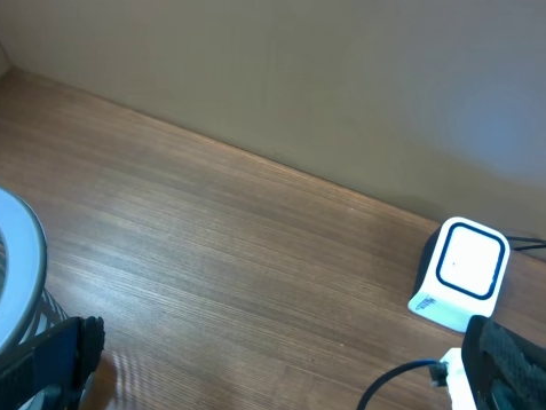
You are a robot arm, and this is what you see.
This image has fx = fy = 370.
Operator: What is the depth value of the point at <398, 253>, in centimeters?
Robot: 54.1 centimeters
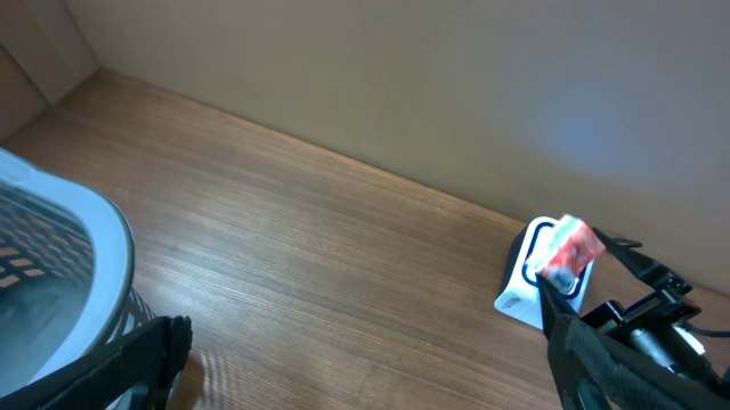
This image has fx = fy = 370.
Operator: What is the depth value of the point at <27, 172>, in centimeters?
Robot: 22.4 centimeters
